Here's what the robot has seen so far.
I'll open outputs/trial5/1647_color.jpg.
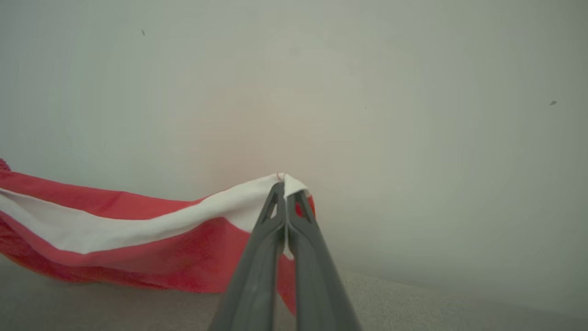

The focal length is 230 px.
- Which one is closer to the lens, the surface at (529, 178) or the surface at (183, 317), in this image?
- the surface at (183, 317)
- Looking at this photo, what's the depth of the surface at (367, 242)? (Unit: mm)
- 401 mm
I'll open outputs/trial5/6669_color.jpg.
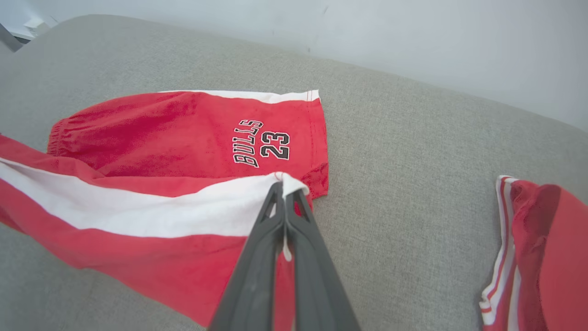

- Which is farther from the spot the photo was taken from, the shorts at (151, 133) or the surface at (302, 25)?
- the surface at (302, 25)
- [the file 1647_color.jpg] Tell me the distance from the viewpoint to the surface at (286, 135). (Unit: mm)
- 356 mm
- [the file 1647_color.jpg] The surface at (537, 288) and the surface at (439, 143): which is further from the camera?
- the surface at (537, 288)
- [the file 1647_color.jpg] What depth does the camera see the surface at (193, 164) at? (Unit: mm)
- 427 mm
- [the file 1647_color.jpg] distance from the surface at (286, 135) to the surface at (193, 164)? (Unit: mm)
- 198 mm
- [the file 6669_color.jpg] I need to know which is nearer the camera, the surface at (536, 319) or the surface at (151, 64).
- the surface at (536, 319)
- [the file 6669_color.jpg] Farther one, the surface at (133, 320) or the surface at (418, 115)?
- the surface at (418, 115)
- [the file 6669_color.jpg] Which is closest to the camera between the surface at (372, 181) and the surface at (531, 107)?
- the surface at (372, 181)
